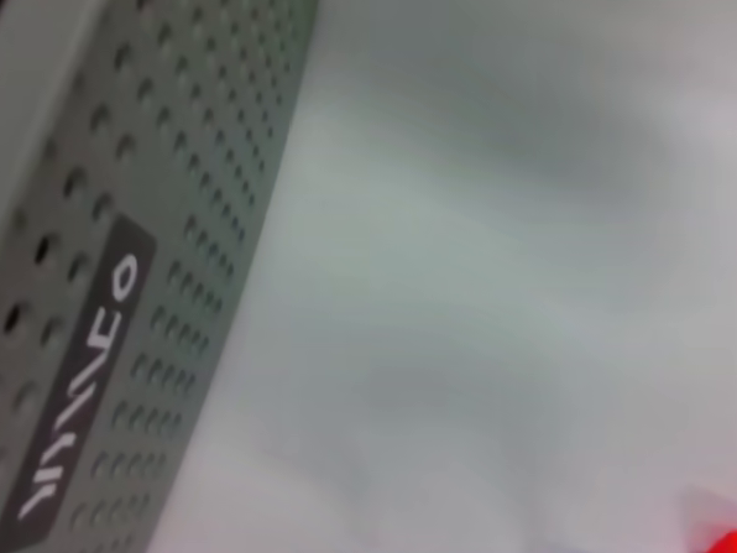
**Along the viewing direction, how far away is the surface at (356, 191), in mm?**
Roughly 242 mm from the viewpoint.

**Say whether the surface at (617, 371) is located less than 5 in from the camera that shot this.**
No.

